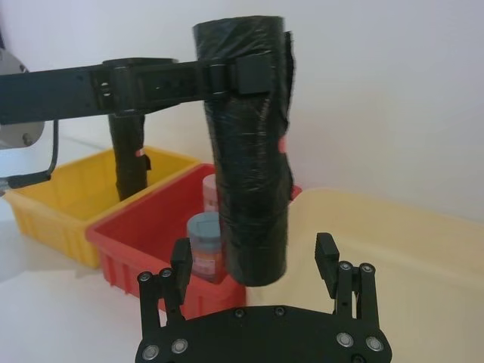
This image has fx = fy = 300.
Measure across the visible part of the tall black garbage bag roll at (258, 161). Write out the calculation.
Actual size ≈ 15.5 cm
Edge pixels: (239, 18), (275, 281)
Size in the image = √((275 - 239)² + (281 - 18)²) = 265 px
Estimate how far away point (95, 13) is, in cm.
57.6
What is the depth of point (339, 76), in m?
0.428
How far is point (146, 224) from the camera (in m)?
0.394
